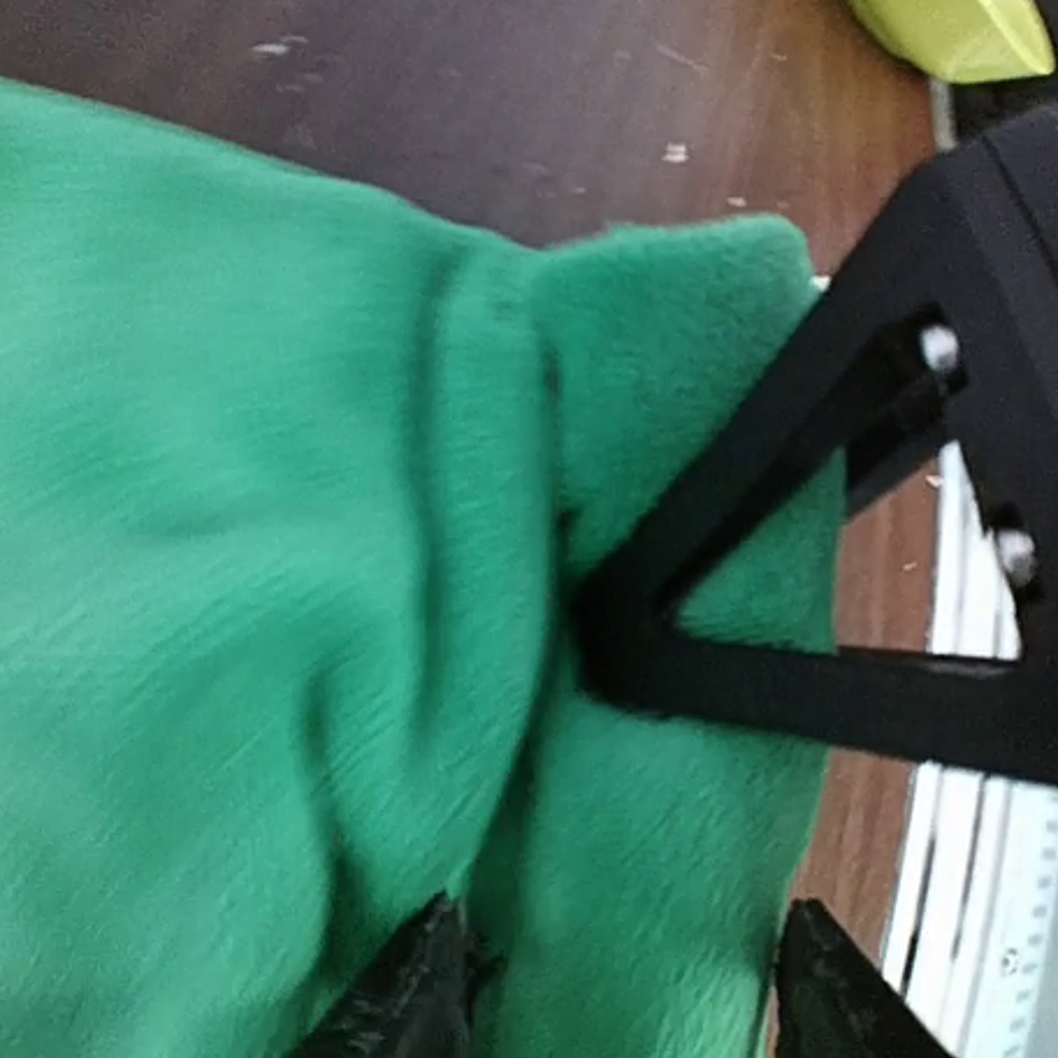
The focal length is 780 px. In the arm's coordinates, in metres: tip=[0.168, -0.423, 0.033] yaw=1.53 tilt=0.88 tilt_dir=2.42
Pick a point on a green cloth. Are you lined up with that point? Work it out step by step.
Green cloth: pixel (249, 455)
Spot straight below the gripper: (619, 940)
Offset right in the picture ≈ -0.047 m
Offset up in the picture ≈ 0.059 m
Picture right, in the arm's axes = (cos(yaw), sin(yaw)) = (cos(1.53), sin(1.53)) = (0.041, 0.999)
Picture up, in the arm's axes = (-sin(yaw), cos(yaw)) = (-0.999, 0.041)
Move = offset right × picture right + offset up × picture up = -0.047 × (0.041, 0.999) + 0.059 × (-0.999, 0.041) = (-0.061, -0.045) m
New position = tip + move = (0.168, -0.423) + (-0.061, -0.045) = (0.107, -0.468) m
Length of the move = √((-0.061)² + (-0.045)²) = 0.076 m
Lined up (within 0.02 m)? 0.076 ≥ 0.02, so no
